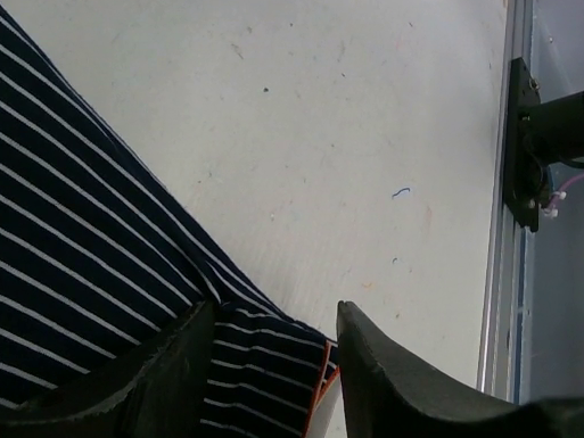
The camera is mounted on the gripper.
Check if point (277, 225) is closer to camera than point (386, 262). Return a boolean. -> True
What's the depth to point (315, 317)? A rough figure will do. -> 198 mm
Estimate depth: point (576, 35). A rough figure will do. -> 654 mm
Camera distance of point (253, 244)? A rough figure will do. -> 178 mm
